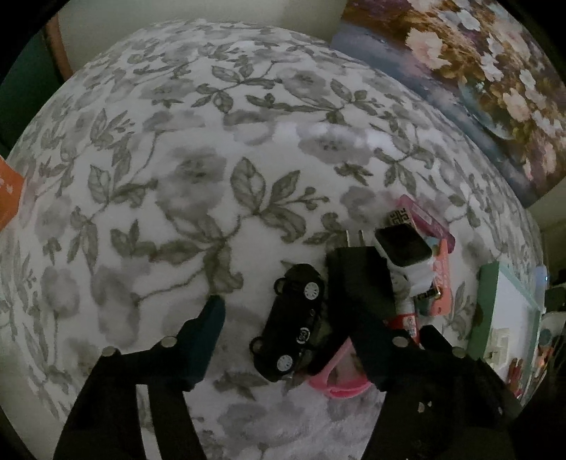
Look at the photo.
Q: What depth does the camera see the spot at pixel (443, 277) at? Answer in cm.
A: 14.9 centimeters
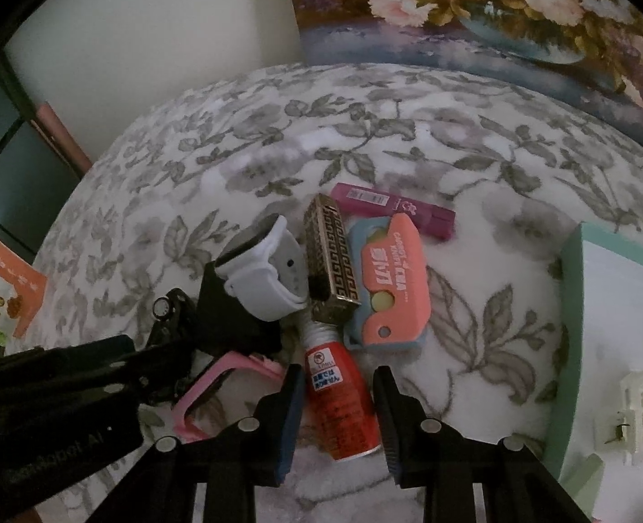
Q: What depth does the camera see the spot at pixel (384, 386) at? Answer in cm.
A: 9.5 centimeters
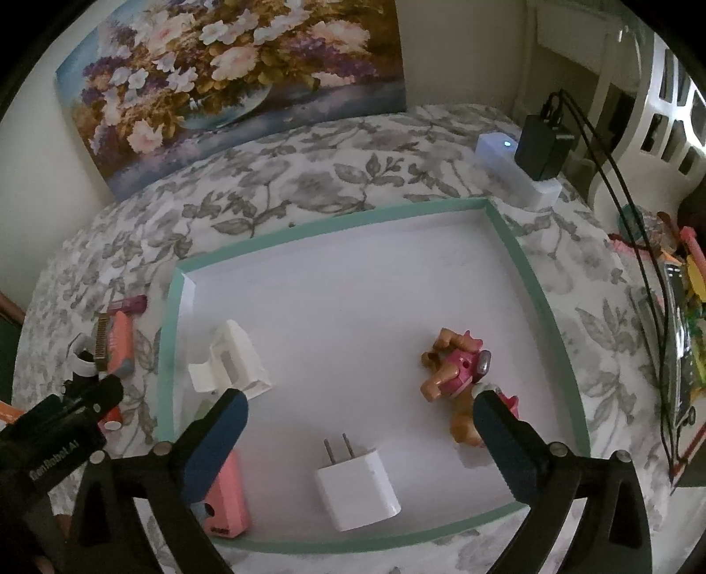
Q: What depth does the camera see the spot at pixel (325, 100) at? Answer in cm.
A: 31.9 centimeters
